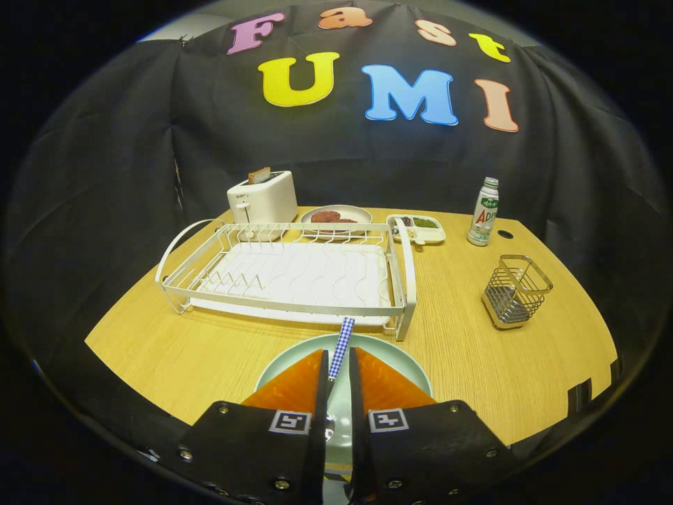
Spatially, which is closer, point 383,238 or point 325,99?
point 383,238

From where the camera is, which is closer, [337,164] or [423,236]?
[423,236]

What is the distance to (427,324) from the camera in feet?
0.998

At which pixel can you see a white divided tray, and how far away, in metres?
[420, 233], 0.560 metres

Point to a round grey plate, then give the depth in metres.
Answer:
(336, 216), 0.668 metres

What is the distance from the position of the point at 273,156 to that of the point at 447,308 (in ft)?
2.673

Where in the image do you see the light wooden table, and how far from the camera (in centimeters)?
(195, 351), 26.7 centimeters

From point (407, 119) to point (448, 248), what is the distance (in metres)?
0.572

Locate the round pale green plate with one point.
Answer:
(388, 358)

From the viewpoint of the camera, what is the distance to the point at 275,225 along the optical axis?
0.502 metres

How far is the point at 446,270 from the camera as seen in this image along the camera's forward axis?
0.434 metres

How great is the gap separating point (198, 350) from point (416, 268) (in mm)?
434

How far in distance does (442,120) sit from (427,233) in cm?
55.2

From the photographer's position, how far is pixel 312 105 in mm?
681

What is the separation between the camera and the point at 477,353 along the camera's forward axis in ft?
0.782

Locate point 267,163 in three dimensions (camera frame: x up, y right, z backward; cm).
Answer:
(39.7, -26.8, -80.4)

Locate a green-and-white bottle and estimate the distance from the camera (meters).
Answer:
(484, 212), 0.469 meters

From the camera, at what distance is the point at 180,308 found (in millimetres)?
359

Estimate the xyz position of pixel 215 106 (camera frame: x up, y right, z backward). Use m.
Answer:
(0.694, -0.496, -0.649)

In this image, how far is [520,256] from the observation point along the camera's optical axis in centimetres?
29.5

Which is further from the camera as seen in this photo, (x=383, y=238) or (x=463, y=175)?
(x=463, y=175)

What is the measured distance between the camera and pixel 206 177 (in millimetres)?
807

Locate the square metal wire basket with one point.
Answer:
(516, 291)
